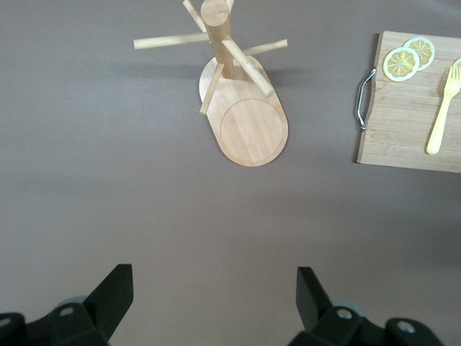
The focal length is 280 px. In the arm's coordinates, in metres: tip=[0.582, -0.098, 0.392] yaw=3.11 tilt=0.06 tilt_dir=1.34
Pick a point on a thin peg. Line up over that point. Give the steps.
Thin peg: at (255, 75)
Going straight down, the gripper lands at: (230, 178)
Gap right in the picture ~ 0.033 m
Gap up in the picture ~ 0.141 m
Picture right, in the arm's axes = (cos(yaw), sin(yaw)) = (cos(3.11), sin(3.11)) = (-1.000, 0.032)
Picture up, in the arm's axes = (-sin(yaw), cos(yaw)) = (-0.032, -1.000)
Move = gap right * picture right + gap up * picture up = 0.033 * (-1.000, 0.032) + 0.141 * (-0.032, -1.000) = (-0.038, -0.140) m
Target = tip + move = (0.582, -0.098) + (-0.038, -0.140) = (0.544, -0.238) m
Distance to move = sqrt((-0.038)**2 + (-0.140)**2) = 0.145 m
Lined up before the move (within 0.02 m)? 0.145 >= 0.02, so no
